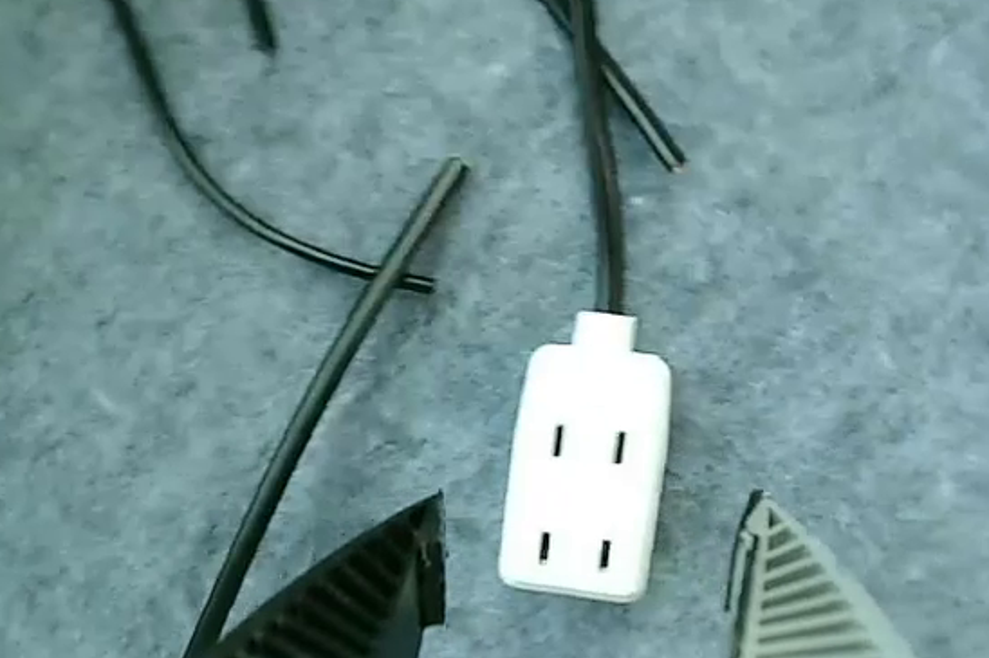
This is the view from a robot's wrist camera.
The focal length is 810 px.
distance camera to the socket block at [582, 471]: 160 mm.
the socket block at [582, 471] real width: 30 mm.
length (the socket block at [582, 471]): 57 mm.
